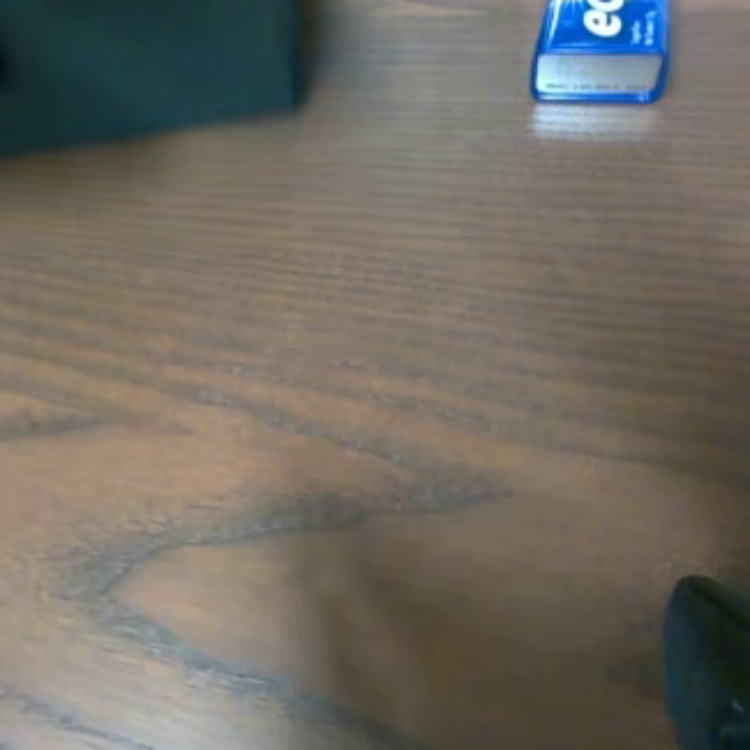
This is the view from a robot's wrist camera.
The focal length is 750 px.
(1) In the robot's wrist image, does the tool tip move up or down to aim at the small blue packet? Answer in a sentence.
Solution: To point straight at the small blue packet, the robot's hand shifts in its camera picture up.
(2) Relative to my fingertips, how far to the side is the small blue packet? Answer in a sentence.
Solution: For the fingers to line up with the small blue packet, the hand should shift 0.094 m to the right.
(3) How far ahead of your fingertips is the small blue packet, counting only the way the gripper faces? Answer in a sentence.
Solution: Ignoring sideways offset, the small blue packet is ahead of the fingertips along the approach axis by 0.174 m.
